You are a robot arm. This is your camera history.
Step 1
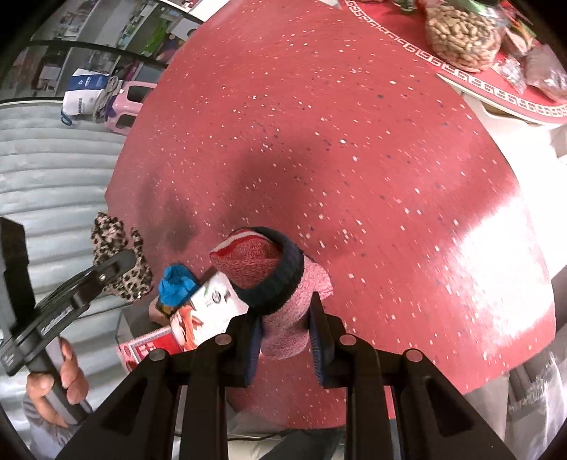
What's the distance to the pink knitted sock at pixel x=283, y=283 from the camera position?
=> 9.3 cm
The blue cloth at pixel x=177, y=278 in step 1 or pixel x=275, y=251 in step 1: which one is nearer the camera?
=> pixel x=275, y=251 in step 1
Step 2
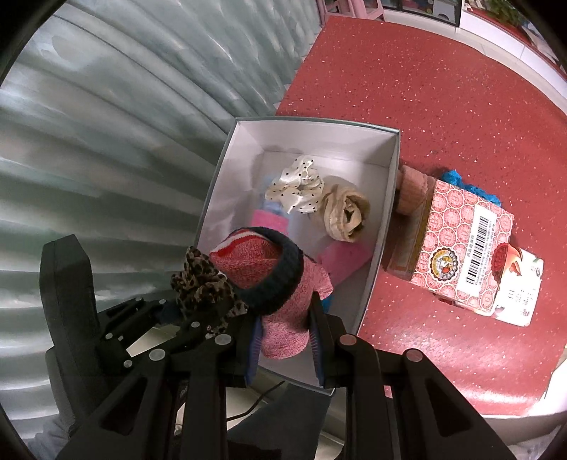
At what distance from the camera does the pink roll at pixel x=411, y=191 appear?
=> 21.5 cm
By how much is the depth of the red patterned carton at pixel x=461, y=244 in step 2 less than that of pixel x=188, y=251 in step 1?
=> 20.2 cm
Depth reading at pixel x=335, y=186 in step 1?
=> 19.4 cm
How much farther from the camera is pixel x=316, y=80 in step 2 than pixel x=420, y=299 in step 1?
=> 15.4 cm
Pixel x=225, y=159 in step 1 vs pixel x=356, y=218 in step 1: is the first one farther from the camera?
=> yes
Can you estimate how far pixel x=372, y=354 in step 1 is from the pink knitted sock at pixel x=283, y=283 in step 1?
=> 4.7 cm
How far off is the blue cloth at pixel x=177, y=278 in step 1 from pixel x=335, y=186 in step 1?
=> 26.0 cm
